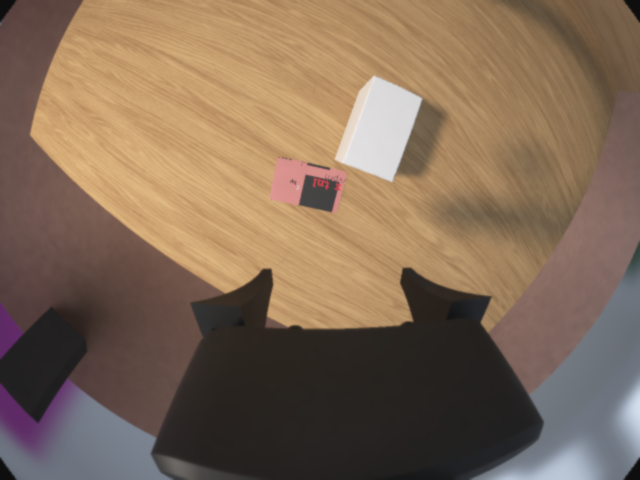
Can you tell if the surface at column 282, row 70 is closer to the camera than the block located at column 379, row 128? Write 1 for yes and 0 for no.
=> 0
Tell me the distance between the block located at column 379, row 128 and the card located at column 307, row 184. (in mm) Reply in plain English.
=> It comes to 117 millimeters.
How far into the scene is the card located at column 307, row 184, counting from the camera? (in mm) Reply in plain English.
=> It's 286 millimeters away.
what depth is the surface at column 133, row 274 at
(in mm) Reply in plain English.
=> Roughly 1094 millimeters.
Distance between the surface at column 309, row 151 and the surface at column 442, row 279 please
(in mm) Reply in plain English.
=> Straight line: 280 millimeters.
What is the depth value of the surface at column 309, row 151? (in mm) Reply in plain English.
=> Looks like 272 millimeters.
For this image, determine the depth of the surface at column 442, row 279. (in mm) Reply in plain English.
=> Looks like 349 millimeters.
